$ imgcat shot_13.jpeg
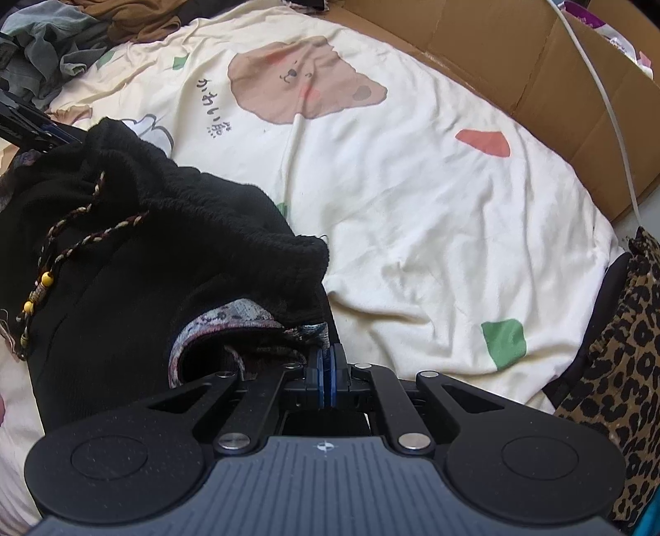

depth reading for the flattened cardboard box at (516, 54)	31 cm
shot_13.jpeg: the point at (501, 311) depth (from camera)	22 cm
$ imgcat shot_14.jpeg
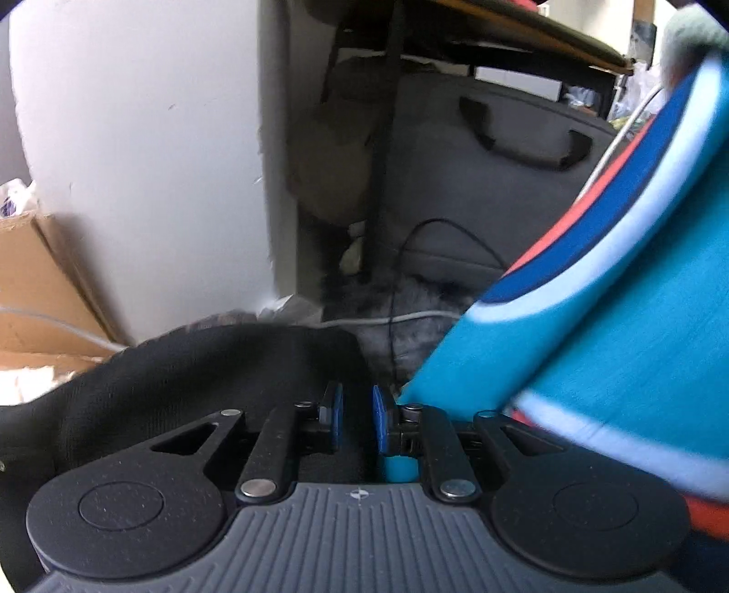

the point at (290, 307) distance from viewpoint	33 cm
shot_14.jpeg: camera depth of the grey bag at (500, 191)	38 cm
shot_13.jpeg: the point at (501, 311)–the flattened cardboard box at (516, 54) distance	41 cm
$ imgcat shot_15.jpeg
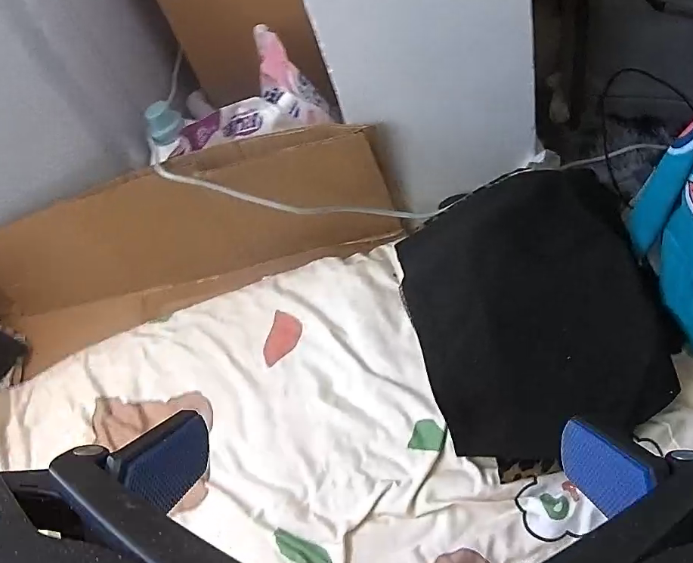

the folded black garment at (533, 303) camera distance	61 cm
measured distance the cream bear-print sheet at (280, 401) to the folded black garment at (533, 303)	35 cm
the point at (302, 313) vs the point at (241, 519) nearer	the point at (241, 519)
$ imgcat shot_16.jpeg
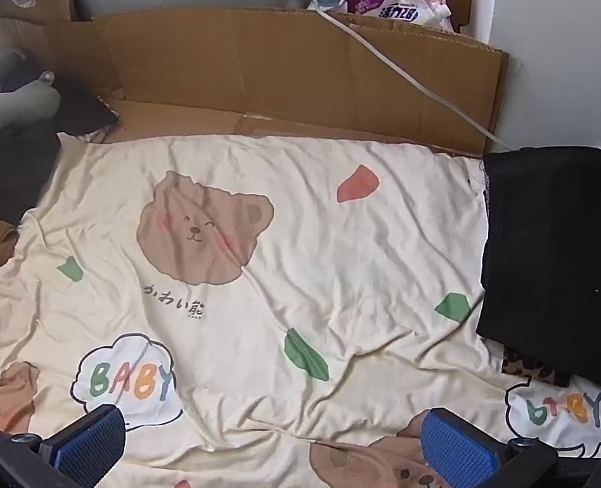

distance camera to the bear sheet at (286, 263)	66 cm
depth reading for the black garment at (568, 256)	54 cm
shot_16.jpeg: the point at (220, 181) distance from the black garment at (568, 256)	54 cm
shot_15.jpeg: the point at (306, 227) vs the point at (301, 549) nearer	the point at (301, 549)
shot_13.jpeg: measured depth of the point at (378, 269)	23 cm
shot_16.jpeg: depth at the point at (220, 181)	76 cm
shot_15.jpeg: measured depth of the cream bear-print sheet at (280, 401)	73 cm
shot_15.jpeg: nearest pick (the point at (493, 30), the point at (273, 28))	the point at (493, 30)
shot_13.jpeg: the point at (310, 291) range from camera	14 cm
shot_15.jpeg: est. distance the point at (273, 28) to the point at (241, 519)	74 cm
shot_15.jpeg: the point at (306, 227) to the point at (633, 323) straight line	46 cm
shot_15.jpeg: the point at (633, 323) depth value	59 cm
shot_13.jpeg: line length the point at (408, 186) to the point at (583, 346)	22 cm
